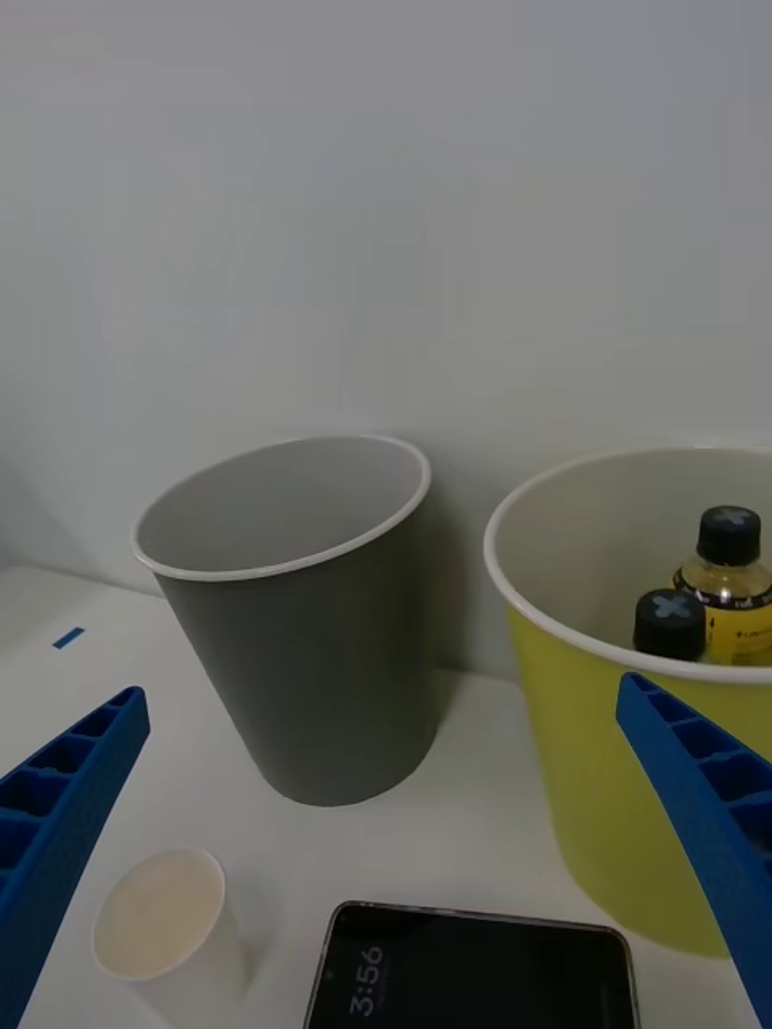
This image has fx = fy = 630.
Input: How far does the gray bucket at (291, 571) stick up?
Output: It stands 22.7 cm high.
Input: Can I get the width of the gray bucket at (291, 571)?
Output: Close to 16.6 cm.
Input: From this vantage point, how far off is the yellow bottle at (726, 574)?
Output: 33.2 cm from the camera.
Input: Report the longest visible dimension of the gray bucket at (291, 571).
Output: Probably 27.6 cm.
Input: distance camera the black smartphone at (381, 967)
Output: Its depth is about 33.2 cm.
